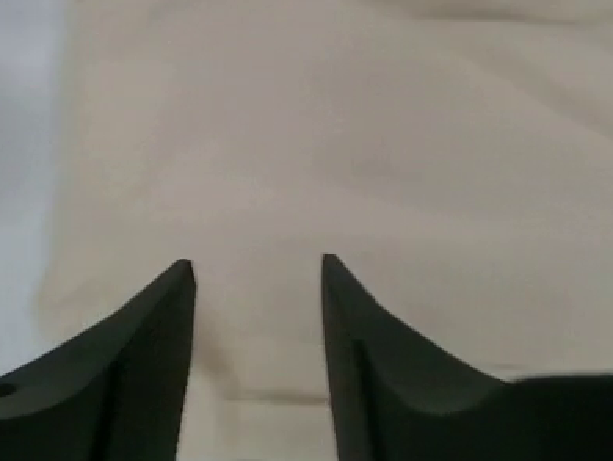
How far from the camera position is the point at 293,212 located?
1.089 feet

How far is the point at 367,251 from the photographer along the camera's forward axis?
317 millimetres

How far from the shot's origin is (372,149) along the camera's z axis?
1.059 ft

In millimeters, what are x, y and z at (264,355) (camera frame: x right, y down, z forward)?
(-24, 69, 346)

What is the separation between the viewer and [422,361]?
0.281ft

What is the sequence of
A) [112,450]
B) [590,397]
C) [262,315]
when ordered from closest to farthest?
[590,397] < [112,450] < [262,315]

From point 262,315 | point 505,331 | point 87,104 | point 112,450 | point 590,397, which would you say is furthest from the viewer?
point 87,104

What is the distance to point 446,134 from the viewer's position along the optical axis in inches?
12.35

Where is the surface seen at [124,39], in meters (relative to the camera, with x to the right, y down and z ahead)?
(-0.117, -0.123, 0.386)

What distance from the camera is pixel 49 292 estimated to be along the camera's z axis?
1.361ft

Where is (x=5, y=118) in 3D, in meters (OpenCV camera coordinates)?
(-0.217, -0.081, 0.429)

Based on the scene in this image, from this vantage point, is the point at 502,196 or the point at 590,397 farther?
the point at 502,196

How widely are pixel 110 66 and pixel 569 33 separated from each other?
0.891ft

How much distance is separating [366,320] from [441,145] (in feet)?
0.745

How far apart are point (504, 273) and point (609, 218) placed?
2.09 inches

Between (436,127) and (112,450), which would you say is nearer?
(112,450)

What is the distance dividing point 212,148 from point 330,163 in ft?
0.241

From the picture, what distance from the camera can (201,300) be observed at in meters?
0.359

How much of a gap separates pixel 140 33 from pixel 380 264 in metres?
0.213

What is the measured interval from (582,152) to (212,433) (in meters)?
0.255

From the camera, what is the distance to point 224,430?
0.367 m

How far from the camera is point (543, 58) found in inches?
11.71

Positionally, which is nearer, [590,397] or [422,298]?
[590,397]
